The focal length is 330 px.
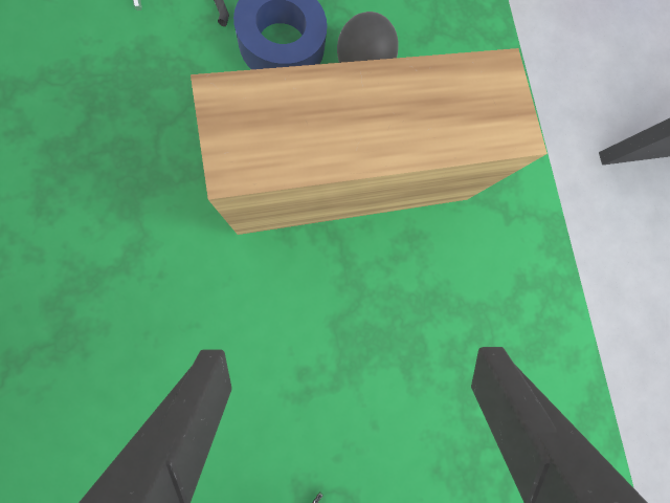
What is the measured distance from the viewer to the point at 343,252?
0.217 meters

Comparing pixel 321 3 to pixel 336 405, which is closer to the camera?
pixel 336 405

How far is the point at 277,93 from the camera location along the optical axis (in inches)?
5.77

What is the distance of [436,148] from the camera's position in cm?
15.3

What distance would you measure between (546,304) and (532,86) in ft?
4.988

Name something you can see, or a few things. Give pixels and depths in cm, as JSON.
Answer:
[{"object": "block", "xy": [361, 135], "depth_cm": 14.9}, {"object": "ball", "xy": [367, 39], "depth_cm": 19.8}]

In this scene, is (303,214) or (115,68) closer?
(303,214)

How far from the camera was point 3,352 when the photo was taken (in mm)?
184

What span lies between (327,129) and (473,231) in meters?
0.135

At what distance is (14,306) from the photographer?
18.8 cm

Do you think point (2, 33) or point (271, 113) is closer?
point (271, 113)

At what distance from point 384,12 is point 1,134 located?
26.4cm

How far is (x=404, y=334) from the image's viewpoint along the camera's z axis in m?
0.214

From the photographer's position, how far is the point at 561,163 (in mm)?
1349

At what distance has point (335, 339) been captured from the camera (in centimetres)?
20.8

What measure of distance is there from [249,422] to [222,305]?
70mm

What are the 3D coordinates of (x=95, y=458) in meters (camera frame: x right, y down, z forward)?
(-0.131, 0.113, 0.183)

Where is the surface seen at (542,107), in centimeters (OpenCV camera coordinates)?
(85.9, -59.5, 137.6)
